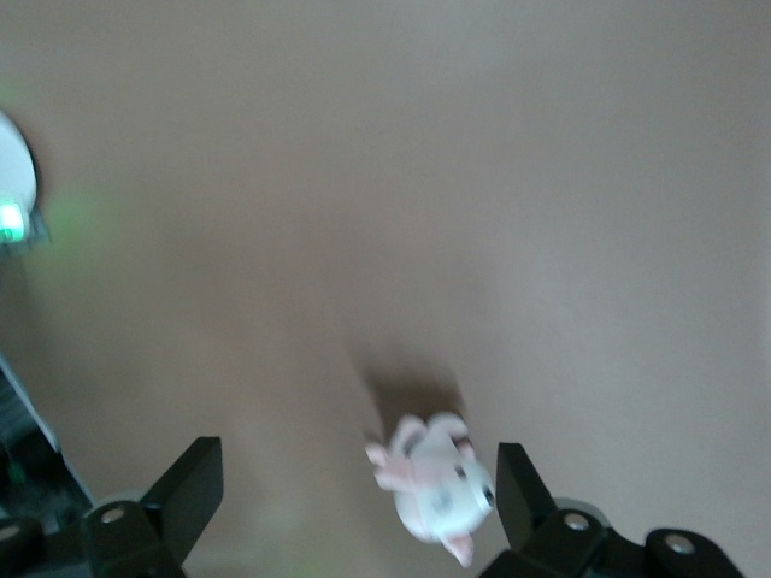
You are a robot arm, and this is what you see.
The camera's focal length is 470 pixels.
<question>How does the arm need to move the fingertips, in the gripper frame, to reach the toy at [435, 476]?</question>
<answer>right: 6.3 centimeters, then down: 17.6 centimeters, then forward: 35.1 centimeters</answer>
